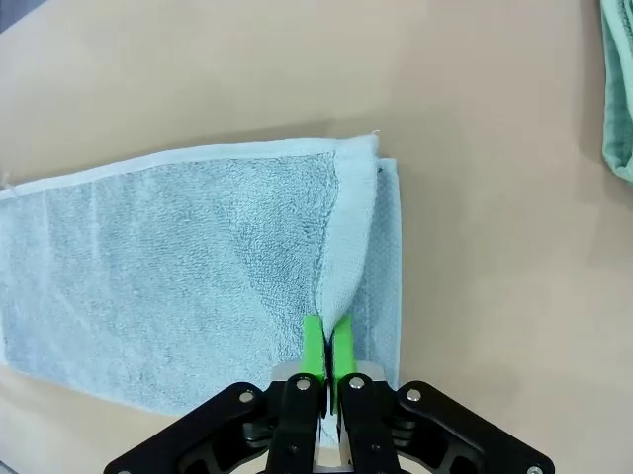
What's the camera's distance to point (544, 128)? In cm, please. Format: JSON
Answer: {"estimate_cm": 15}
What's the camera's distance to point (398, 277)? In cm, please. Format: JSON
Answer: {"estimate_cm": 17}
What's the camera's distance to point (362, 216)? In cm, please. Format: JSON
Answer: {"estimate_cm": 14}
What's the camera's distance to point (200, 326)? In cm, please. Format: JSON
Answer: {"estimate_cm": 20}
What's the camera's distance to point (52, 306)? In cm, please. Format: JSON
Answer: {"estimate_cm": 23}
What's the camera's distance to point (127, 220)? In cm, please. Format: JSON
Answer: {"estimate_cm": 20}
